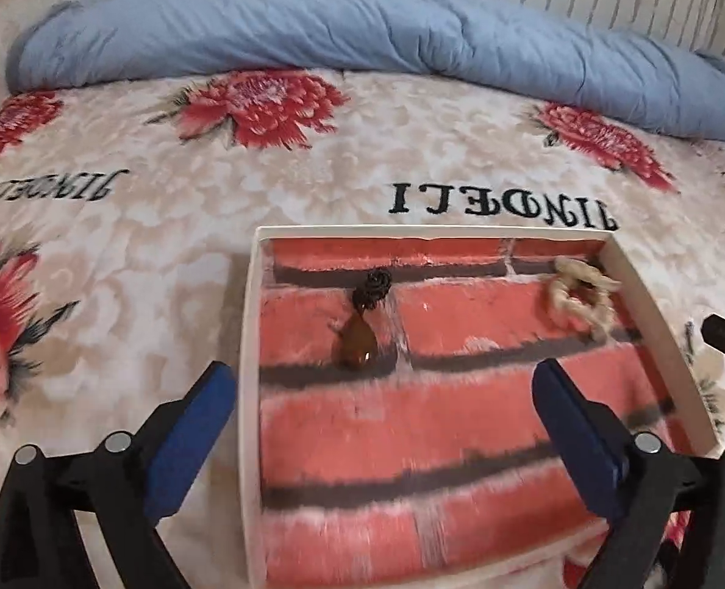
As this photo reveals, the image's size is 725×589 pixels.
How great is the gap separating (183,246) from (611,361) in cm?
37.4

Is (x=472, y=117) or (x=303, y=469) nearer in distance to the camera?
(x=303, y=469)

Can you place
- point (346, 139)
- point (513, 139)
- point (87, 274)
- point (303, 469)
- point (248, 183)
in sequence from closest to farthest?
1. point (303, 469)
2. point (87, 274)
3. point (248, 183)
4. point (346, 139)
5. point (513, 139)

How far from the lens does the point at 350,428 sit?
217 millimetres

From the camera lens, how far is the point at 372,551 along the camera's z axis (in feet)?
0.56

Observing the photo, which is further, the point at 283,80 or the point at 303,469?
the point at 283,80

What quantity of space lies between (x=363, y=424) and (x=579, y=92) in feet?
2.33

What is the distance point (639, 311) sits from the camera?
27.8cm

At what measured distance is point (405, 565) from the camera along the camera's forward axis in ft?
0.55

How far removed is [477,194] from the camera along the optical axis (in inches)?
14.87

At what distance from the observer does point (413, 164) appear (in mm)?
401

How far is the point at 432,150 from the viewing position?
42.4 cm

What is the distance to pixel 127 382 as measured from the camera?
8.63 inches

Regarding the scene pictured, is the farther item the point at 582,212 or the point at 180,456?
the point at 582,212

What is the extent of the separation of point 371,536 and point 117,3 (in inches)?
37.27

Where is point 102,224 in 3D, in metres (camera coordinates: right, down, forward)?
(-0.262, -0.063, 0.308)

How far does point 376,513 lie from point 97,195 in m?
0.41

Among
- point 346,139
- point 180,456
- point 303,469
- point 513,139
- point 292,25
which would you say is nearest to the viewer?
point 180,456

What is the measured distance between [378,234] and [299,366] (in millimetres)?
116

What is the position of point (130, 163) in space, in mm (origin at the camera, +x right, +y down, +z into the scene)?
(-283, -150, 373)

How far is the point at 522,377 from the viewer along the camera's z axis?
247mm

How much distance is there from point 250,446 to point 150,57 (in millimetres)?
675

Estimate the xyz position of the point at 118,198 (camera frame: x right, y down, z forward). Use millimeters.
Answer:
(-262, -95, 331)
